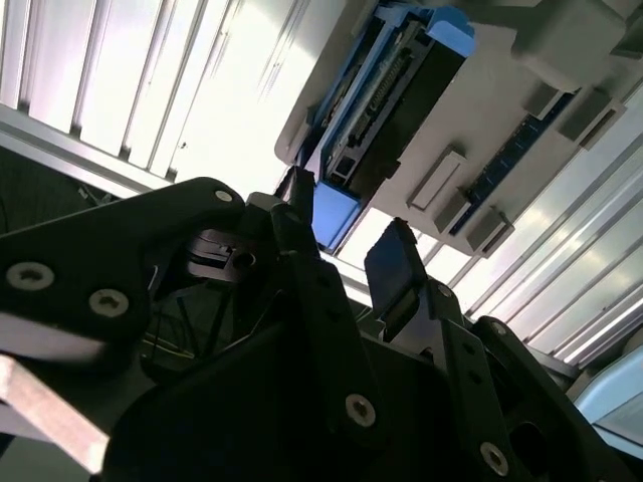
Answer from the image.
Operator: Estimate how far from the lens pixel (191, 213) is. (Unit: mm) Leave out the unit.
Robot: 93
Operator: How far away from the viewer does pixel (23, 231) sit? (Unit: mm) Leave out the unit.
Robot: 68
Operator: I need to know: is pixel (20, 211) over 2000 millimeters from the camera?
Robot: nope
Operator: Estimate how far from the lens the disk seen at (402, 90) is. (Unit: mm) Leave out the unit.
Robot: 149
